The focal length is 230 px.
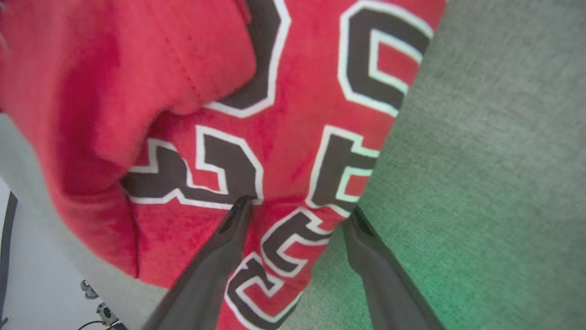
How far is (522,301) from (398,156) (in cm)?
6.3

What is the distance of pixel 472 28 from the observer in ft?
0.230

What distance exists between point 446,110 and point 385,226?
0.045 m

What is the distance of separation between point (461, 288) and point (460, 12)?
3.65 inches

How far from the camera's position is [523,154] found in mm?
68

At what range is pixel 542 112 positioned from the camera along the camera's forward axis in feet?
0.216

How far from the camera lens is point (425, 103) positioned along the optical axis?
0.075 m

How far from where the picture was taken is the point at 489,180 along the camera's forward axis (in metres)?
0.071

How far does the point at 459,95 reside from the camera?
7.2cm

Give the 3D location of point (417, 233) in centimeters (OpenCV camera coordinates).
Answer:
(4.4, 2.4, 7.8)

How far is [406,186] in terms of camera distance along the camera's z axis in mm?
78

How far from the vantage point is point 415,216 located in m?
0.078

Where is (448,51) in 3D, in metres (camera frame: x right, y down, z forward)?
(0.052, -0.038, 0.072)

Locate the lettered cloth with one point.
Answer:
[284, 151]
